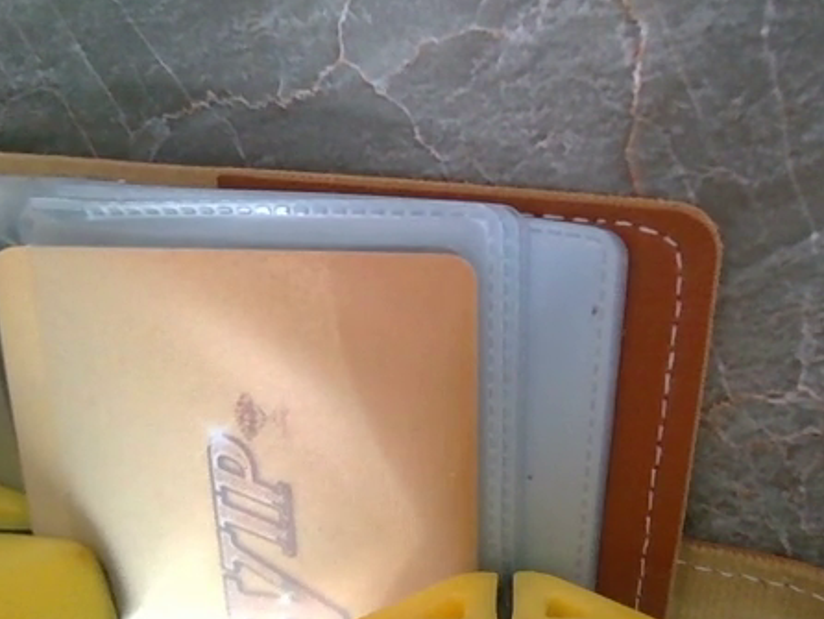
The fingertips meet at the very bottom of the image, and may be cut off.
- How far is the fingertip position from the tan card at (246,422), in metres?
- 0.041 m
